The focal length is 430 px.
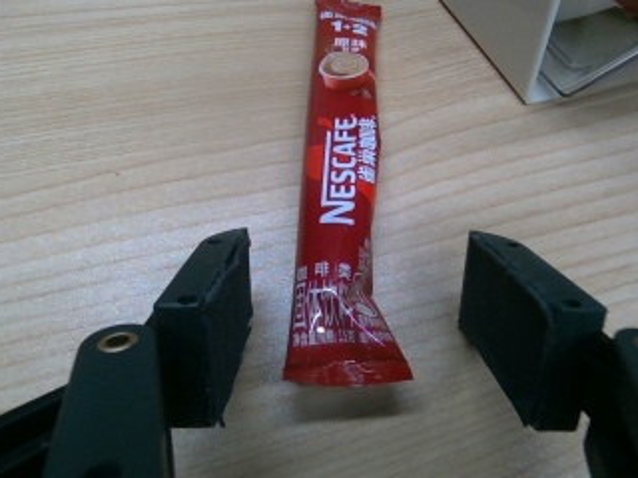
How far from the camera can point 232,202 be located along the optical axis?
0.123 meters

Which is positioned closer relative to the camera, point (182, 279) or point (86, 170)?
point (182, 279)

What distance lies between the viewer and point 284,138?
0.136 m

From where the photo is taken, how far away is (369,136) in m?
0.118

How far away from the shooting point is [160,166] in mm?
130

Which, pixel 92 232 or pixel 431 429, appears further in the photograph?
pixel 92 232

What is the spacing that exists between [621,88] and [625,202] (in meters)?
0.052

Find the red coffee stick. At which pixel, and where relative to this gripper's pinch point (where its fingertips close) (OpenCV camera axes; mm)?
[337,190], offset (-4, -19, -4)

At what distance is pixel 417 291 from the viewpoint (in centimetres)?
11.0

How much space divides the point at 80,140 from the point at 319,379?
4.23 inches

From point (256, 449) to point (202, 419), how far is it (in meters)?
0.028

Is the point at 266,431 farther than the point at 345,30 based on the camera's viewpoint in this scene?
No

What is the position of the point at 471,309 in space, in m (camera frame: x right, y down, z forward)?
(0.032, 0.015, 0.091)

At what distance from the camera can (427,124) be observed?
140 mm

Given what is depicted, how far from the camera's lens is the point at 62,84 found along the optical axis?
148mm

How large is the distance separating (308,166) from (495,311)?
2.40 inches

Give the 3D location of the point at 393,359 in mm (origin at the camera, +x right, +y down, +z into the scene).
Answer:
(15, 25, 89)

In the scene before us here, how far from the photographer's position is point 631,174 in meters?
0.131
